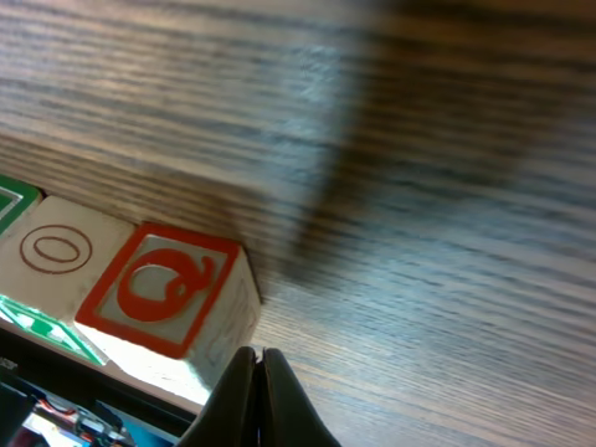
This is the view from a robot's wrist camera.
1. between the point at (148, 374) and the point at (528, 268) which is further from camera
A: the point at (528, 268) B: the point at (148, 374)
B
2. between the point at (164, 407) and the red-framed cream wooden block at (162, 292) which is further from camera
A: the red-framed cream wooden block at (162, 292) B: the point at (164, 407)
B
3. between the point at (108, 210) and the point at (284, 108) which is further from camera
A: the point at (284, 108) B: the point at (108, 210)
B
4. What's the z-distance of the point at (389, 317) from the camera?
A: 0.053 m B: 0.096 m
B
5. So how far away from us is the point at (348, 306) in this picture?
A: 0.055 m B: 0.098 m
B
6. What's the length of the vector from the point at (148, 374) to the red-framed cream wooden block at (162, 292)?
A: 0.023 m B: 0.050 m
A
